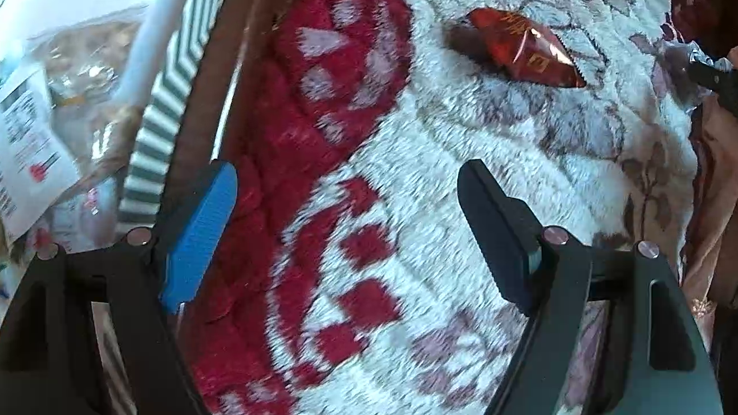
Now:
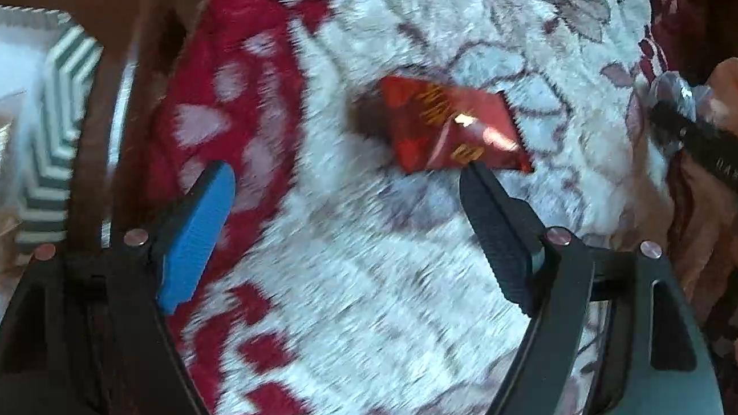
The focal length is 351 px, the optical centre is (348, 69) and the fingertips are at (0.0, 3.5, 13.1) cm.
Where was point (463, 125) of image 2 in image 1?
[536, 36]
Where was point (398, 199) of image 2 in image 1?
[489, 96]
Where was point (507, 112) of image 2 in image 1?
[562, 45]
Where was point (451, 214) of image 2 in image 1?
[527, 114]
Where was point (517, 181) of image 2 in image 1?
[572, 98]
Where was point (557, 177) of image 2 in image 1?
[601, 105]
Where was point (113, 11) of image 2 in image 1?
out of view
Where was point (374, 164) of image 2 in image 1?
[469, 70]
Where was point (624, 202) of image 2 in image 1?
[655, 139]
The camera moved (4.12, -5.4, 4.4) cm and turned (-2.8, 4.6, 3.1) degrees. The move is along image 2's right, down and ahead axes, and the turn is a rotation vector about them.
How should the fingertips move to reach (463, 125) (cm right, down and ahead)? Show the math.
In image 1: (536, 36)
Lens distortion: large, but it mostly cancels out here
Without the rotation = (536, 36) rotated by (2.8, -4.6, -3.1) degrees = (500, 11)
Shift in y = 11 - 125 = -114 px
Pixels from centre = 11 - 69 = -58 px
Depth = (focal length × move down - pixels from centre × move ahead) / shift = (351 × (-5.4) - (-58) × 4.4) / (-114) = (-1895.4 - (-255.2)) / (-114) = -1640.2 / (-114) = 14.4 cm
Right of the camera ≈ 5.0 cm
Down from the camera ≈ 2.4 cm
From the fingertips = (right, down, depth) - fingertips = (5.0, 2.4, 14.4) - (0.0, 3.5, 13.1) = (5.0, -1.1, 1.3) cm
Would the fingertips close on that exact spot? no
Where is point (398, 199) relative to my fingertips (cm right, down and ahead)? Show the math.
In image 1: (489, 96)
Lens distortion: small
Without the rotation = (489, 96) rotated by (2.8, -4.6, -3.1) degrees = (458, 72)
Shift in y = 72 - 199 = -127 px
Pixels from centre = 72 - 69 = 3 px
Depth = (focal length × move down - pixels from centre × move ahead) / shift = (351 × (-5.4) - 3 × 4.4) / (-127) = (-1895.4 - 13.2) / (-127) = -1908.6 / (-127) = 15.0 cm
Right of the camera ≈ 2.3 cm
Down from the camera ≈ 5.9 cm
From the fingertips = (right, down, depth) - fingertips = (2.3, 5.9, 15.0) - (0.0, 3.5, 13.1) = (2.3, 2.4, 1.9) cm
Would the fingertips close on that exact spot? no
